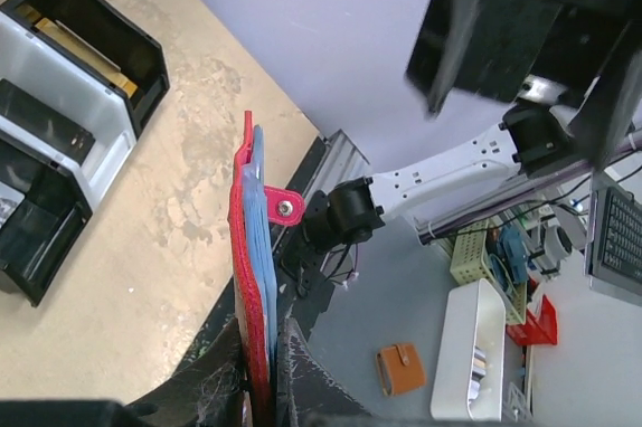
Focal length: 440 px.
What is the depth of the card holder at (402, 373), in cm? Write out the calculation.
Actual span ≈ 7.8 cm
Edge pixels: (394, 346), (407, 391)
Span in pixels = √((407 - 394)² + (391 - 346)²) = 47 px
Depth = focal length · actual span / span in pixels = 440 · 7.8 / 47 = 73.0 cm
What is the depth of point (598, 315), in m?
2.80
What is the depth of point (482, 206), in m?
0.90
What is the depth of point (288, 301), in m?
0.65
